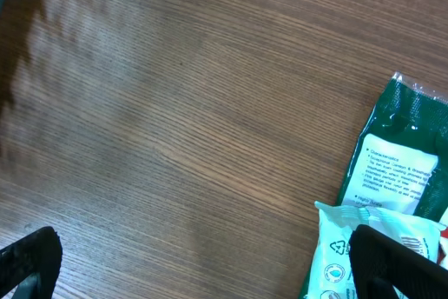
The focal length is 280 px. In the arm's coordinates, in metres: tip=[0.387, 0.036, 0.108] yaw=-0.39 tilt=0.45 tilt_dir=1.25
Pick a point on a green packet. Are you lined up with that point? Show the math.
Green packet: pixel (419, 147)
Going straight down, the gripper lands at: (211, 187)
Offset right in the picture ~ 0.150 m
Offset up in the picture ~ 0.032 m
Picture right, in the arm's axes = (cos(yaw), sin(yaw)) = (cos(-0.39), sin(-0.39)) = (0.925, -0.380)
Picture up, in the arm's axes = (-sin(yaw), cos(yaw)) = (0.380, 0.925)
Move = offset right * picture right + offset up * picture up = 0.150 * (0.925, -0.380) + 0.032 * (0.380, 0.925) = (0.151, -0.027) m
New position = tip + move = (0.387, 0.036) + (0.151, -0.027) = (0.538, 0.009) m
Length of the move = sqrt(0.151**2 + (-0.027)**2) = 0.153 m
Lined up (within 0.02 m)? 0.153 >= 0.02, so no
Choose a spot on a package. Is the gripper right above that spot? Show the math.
Package: pixel (413, 230)
Going straight down, the gripper lands at: (211, 187)
Offset right in the picture ~ 0.135 m
Offset up in the picture ~ -0.023 m
Picture right, in the arm's axes = (cos(yaw), sin(yaw)) = (cos(-0.39), sin(-0.39)) = (0.925, -0.380)
Picture up, in the arm's axes = (-sin(yaw), cos(yaw)) = (0.380, 0.925)
Move = offset right * picture right + offset up * picture up = 0.135 * (0.925, -0.380) + (-0.023) * (0.380, 0.925) = (0.116, -0.073) m
New position = tip + move = (0.387, 0.036) + (0.116, -0.073) = (0.503, -0.037) m
Length of the move = sqrt(0.116**2 + (-0.073)**2) = 0.137 m
Lined up (within 0.02 m)? 0.137 >= 0.02, so no
